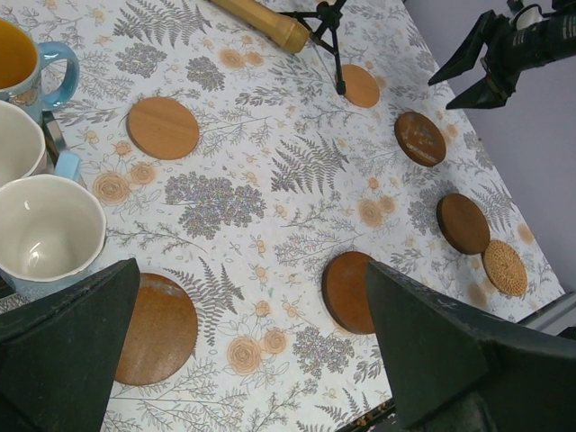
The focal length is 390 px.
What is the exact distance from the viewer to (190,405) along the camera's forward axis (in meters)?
0.374

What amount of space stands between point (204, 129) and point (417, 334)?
1.499ft

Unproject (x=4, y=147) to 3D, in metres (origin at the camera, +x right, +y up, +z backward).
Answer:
(-0.246, 0.060, -0.314)

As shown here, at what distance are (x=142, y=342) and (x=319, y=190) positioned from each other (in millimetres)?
315

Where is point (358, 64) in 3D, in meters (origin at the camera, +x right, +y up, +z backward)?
(0.129, 0.281, -0.730)

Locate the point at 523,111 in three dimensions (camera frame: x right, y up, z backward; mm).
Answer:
(453, 202, -784)

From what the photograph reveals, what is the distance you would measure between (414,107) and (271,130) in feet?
1.108

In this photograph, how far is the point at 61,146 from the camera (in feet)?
1.319

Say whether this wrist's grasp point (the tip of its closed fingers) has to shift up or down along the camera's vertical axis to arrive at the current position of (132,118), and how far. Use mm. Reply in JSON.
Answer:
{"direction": "up", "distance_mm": 140}

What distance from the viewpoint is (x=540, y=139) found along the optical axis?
77.1 centimetres

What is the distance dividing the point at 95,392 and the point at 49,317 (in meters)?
0.035

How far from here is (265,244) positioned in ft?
1.595

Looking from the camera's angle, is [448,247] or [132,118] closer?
[132,118]

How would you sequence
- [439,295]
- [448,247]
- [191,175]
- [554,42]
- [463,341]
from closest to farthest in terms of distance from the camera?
1. [463,341]
2. [439,295]
3. [191,175]
4. [554,42]
5. [448,247]

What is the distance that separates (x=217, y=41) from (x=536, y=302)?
68.7 centimetres

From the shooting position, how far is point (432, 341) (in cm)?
9.6

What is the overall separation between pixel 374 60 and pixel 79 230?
2.119 feet

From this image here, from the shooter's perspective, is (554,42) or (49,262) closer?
(49,262)

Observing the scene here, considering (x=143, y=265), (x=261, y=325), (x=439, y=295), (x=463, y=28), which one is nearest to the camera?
(x=439, y=295)

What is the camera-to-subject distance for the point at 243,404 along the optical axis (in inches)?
15.72

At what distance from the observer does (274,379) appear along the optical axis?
0.425 meters

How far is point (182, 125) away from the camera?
1.609 ft

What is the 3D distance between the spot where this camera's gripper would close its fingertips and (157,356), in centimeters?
27.5

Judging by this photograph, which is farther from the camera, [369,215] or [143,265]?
[369,215]

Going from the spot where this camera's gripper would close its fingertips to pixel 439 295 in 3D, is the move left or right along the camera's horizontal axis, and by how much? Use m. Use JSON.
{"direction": "right", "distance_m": 0.057}

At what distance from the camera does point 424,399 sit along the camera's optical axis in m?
0.100

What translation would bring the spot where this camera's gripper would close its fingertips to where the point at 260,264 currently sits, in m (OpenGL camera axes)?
(-0.020, -0.039, -0.324)
